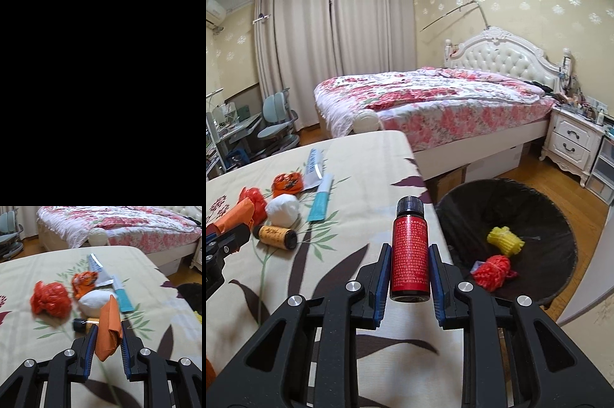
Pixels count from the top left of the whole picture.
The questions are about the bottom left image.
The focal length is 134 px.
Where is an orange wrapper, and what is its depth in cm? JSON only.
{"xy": [83, 283], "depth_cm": 21.8}
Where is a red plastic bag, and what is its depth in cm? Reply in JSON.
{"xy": [50, 300], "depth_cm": 18.1}
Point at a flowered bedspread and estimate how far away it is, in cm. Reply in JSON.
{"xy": [77, 220], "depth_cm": 71.4}
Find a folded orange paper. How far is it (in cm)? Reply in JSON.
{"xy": [109, 330], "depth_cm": 9.4}
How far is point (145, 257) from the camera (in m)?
0.390
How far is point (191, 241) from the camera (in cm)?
128.1
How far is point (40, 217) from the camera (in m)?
1.296
